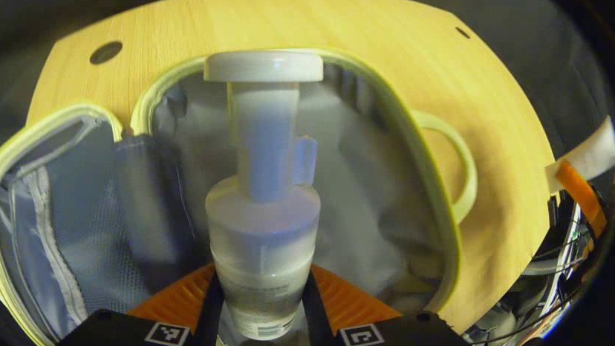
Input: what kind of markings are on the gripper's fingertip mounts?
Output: they have black and white square tag patterns on them.
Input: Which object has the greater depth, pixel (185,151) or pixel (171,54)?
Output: pixel (171,54)
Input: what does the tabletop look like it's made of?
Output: light wood or wood laminate
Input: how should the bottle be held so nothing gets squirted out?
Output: grip it around the body and avoid pressing down on the top.
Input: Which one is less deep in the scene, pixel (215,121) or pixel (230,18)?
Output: pixel (215,121)
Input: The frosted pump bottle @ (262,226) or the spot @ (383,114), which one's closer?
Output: frosted pump bottle
